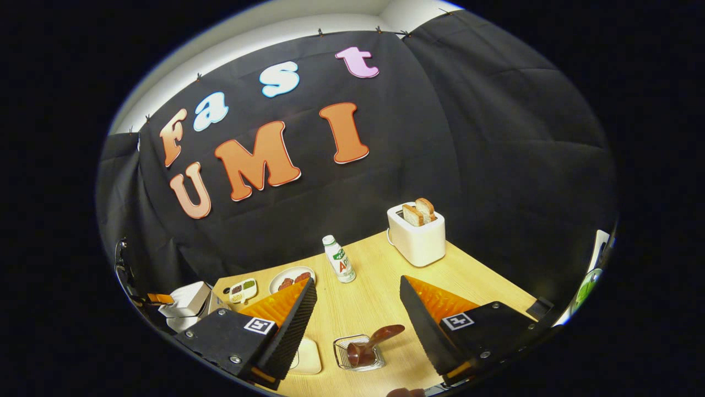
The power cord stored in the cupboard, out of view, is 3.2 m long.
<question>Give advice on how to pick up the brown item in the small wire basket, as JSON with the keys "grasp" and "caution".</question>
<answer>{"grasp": "close the gripper gently on the part that sticks out to the right", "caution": "lift slowly so the basket does not tip or get dragged along"}</answer>
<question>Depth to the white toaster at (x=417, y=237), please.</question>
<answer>42.3 centimeters.</answer>
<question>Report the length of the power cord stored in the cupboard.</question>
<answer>3.2 m</answer>
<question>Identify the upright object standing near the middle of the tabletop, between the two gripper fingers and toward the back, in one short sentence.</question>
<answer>It is a small white bottle with green and red markings on its label.</answer>
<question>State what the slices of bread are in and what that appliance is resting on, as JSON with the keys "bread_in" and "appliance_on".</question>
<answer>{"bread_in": "toaster", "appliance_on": "wooden table"}</answer>
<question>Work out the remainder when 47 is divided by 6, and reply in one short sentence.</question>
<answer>The remainder is 5.</answer>
